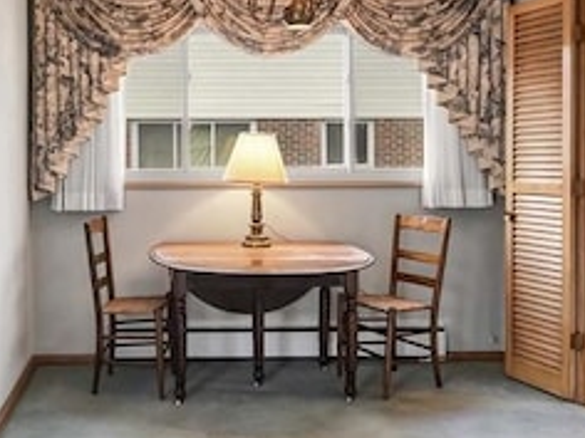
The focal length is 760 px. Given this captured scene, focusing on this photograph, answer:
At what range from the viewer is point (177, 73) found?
4.33 metres

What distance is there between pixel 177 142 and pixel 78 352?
133cm

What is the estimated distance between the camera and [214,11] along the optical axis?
4075mm

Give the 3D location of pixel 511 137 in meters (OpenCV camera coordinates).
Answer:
(1.14, -0.44, 4.24)

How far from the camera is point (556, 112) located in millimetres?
3933

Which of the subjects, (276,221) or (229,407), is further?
(276,221)

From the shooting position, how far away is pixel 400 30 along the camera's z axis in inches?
167

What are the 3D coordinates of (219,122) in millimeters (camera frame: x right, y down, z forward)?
(-438, -565, 4391)

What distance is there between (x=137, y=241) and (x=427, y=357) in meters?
1.75

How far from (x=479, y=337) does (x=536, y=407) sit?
80 cm

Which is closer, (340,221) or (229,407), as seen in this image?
(229,407)

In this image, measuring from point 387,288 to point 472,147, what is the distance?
919 mm

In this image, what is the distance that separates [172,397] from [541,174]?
7.06ft

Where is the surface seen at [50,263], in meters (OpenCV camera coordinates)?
(-1.38, 0.25, 4.20)

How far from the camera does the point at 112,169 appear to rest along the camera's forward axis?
13.6 ft

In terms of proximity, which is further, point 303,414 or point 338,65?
point 338,65

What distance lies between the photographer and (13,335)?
3622mm

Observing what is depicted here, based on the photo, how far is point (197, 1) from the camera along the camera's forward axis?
405 centimetres

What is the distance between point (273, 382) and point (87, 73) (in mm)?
1919

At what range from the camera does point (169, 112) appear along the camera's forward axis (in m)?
4.34

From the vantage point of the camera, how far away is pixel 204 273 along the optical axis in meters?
3.61
